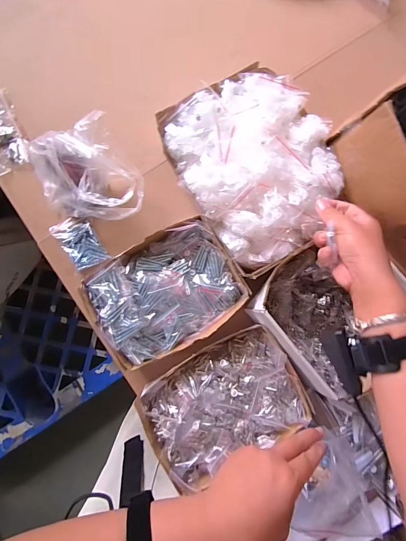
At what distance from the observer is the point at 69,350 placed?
109.8 centimetres

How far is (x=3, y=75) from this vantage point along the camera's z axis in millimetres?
542

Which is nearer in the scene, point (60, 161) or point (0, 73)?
point (60, 161)

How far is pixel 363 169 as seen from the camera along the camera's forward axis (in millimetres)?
426

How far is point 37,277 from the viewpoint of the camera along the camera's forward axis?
3.598 ft

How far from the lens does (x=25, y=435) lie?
1071 millimetres

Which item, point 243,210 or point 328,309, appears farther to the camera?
point 328,309

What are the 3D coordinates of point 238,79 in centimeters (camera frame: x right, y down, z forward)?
(5.6, -30.1, 46.4)

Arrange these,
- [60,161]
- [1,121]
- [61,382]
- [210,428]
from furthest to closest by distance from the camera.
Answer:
[61,382] → [1,121] → [210,428] → [60,161]

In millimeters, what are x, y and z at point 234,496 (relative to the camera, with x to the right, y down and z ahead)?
(29, 208, 315)

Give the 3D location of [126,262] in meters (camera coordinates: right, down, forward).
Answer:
(-0.119, -0.014, 0.490)

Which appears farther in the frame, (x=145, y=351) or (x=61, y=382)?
(x=61, y=382)

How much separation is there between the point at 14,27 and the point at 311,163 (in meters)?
0.604

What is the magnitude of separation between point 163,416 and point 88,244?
29.2cm

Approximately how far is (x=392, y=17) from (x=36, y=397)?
140.9 centimetres

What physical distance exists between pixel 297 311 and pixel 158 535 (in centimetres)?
33.8

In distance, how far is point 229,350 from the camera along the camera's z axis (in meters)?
0.519

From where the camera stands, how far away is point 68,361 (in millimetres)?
1095

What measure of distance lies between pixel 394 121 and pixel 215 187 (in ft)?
0.765

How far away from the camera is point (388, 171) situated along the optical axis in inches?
15.04

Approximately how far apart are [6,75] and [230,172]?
1.511ft

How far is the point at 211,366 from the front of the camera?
0.510 metres

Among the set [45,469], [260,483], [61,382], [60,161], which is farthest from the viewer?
[45,469]
